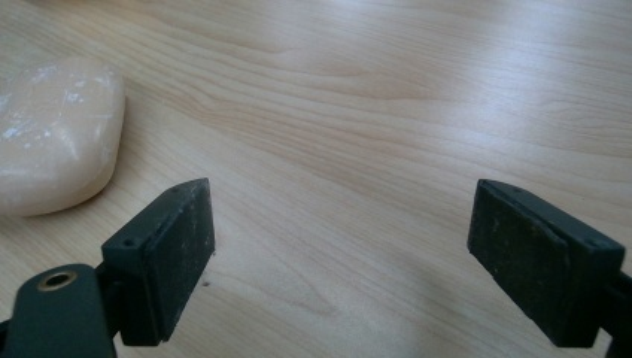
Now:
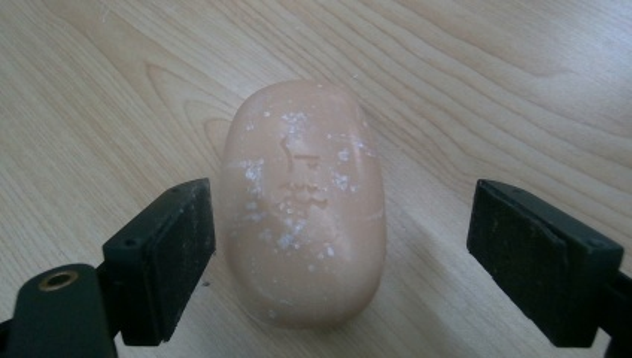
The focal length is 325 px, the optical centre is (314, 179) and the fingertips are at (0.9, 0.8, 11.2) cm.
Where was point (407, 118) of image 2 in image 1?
[172, 85]
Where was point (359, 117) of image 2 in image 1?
[107, 69]
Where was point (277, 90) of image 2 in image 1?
[41, 60]
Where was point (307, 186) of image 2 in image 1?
[41, 102]
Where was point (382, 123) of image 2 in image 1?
[151, 90]
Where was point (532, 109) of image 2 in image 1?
[268, 70]
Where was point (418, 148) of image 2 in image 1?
[177, 100]
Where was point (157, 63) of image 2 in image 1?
out of view
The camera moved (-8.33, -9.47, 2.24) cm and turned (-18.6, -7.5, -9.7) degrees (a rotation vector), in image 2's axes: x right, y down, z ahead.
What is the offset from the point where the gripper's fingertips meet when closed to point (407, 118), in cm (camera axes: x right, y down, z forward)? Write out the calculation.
In image 1: (172, 85)
Lens distortion: small
Without the rotation = (172, 85) rotated by (18.6, 7.5, 9.7) degrees = (230, -61)
Disparity in y = -61 - 118 = -179 px
Pixels from centre = -61 - 179 = -240 px
Depth = (focal length × move down - pixels from centre × move ahead) / disparity = (325 × (-9.47) - (-240) × 2.24) / (-179) = (-3077.75 - (-537.6)) / (-179) = -2540.15 / (-179) = 14.2 cm
Right of the camera = (x - centre x) × depth / focal length = (407 - 314) × 14.2 / 325 = 4.1 cm
Down from the camera = (y - centre y) × depth / focal length = (118 - 179) × 14.2 / 325 = -2.7 cm
From the fingertips = (right, down, depth) - fingertips = (4.1, -2.7, 14.2) - (0.9, 0.8, 11.2) = (3.2, -3.5, 3.0) cm
Between the fingers? no
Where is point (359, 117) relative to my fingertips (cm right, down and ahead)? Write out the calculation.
In image 1: (107, 69)
Lens distortion: small
Without the rotation = (107, 69) rotated by (18.6, 7.5, 9.7) degrees = (161, -90)
Disparity in y = -90 - 117 = -207 px
Pixels from centre = -90 - 179 = -269 px
Depth = (focal length × move down - pixels from centre × move ahead) / disparity = (325 × (-9.47) - (-269) × 2.24) / (-207) = (-3077.75 - (-602.56)) / (-207) = -2475.19 / (-207) = 12.0 cm
Right of the camera = (x - centre x) × depth / focal length = (359 - 314) × 12.0 / 325 = 1.7 cm
Down from the camera = (y - centre y) × depth / focal length = (117 - 179) × 12.0 / 325 = -2.3 cm
From the fingertips = (right, down, depth) - fingertips = (1.7, -2.3, 12.0) - (0.9, 0.8, 11.2) = (0.8, -3.1, 0.8) cm
Between the fingers? no
